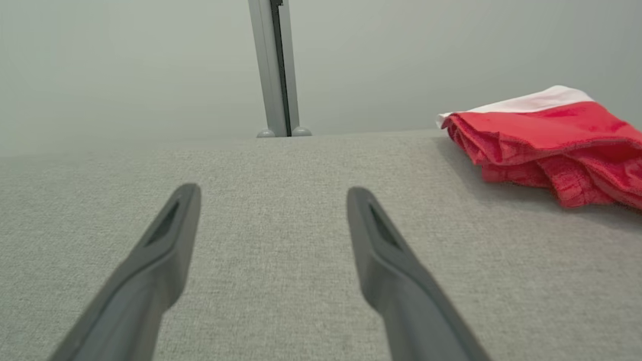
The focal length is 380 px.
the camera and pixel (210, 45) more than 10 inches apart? Yes.
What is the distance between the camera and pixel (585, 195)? Around 10.5 inches.
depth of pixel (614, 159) Around 10.0 inches.
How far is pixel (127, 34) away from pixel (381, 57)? Around 17.6 inches.
